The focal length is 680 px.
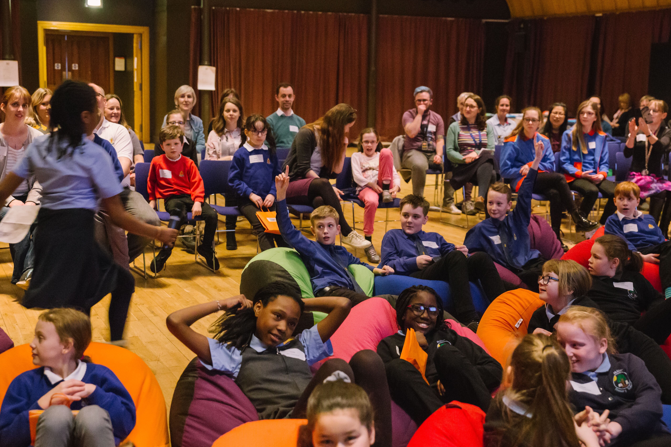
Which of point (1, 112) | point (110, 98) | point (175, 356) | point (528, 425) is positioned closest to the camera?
point (528, 425)

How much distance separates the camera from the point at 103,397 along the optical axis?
7.46 feet

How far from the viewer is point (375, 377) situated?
2399 millimetres

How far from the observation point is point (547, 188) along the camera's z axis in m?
6.32

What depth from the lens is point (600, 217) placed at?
746 centimetres

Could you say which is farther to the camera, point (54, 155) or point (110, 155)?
point (110, 155)

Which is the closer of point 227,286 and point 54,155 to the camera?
point 54,155

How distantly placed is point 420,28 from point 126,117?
5.66m

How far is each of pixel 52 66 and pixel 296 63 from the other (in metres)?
4.16

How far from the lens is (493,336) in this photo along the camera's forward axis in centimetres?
334

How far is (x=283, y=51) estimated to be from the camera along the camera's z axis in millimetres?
12019

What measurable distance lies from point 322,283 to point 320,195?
5.96ft

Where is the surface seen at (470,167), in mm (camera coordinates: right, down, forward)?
(1417, -592, 7119)

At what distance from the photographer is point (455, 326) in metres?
3.21

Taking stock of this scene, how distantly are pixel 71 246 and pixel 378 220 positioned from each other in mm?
4584

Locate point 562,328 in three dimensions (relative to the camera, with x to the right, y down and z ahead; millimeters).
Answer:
(836, 385, 2488)

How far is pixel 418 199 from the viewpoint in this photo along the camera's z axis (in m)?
4.24

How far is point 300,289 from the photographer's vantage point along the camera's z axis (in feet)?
11.8

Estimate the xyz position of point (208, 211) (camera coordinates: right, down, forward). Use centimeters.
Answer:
(-99, -10, 527)

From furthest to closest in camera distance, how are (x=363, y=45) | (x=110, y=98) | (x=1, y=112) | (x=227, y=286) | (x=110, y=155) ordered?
(x=363, y=45), (x=1, y=112), (x=110, y=98), (x=227, y=286), (x=110, y=155)

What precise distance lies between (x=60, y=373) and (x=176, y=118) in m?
4.34

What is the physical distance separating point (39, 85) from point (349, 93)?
17.6 ft

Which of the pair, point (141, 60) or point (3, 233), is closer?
point (3, 233)
